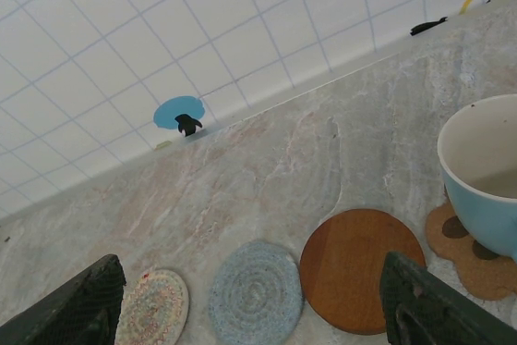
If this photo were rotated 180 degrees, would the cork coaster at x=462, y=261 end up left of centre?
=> yes
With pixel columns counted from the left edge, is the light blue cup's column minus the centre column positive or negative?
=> positive
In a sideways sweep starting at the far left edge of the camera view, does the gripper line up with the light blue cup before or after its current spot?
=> after
